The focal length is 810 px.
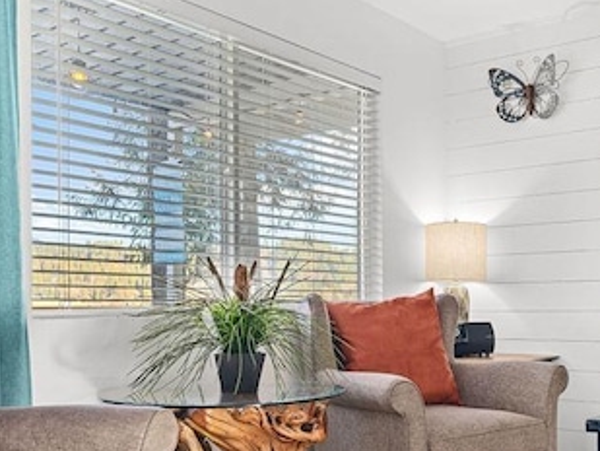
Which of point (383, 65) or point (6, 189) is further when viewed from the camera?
point (383, 65)

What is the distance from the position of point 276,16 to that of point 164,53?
643 millimetres

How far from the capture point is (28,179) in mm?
2761

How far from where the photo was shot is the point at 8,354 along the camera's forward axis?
99.6 inches

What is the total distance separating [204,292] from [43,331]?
646 mm

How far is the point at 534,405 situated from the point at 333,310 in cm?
87

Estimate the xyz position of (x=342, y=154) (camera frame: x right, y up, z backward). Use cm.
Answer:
(21, 34, -397)

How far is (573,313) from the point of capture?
155 inches

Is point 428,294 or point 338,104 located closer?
point 428,294

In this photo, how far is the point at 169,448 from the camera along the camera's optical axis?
181cm

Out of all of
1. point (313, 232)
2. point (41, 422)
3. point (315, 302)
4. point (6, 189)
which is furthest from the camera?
point (313, 232)

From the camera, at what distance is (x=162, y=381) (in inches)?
114

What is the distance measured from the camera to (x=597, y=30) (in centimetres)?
395

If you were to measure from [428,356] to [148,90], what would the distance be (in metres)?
1.45

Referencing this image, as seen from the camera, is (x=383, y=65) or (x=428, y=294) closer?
(x=428, y=294)

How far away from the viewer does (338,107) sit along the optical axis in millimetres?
3961

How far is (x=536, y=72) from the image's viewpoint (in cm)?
416

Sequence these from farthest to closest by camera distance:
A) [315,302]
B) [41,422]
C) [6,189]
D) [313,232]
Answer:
1. [313,232]
2. [315,302]
3. [6,189]
4. [41,422]

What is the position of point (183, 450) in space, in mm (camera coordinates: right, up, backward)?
(-327, -638, -2324)

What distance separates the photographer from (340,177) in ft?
13.0

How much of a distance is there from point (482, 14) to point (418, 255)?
1.28 meters

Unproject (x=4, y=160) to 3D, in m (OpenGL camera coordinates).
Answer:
(-0.86, 0.18, -2.56)

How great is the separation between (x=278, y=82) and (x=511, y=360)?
1.58 metres
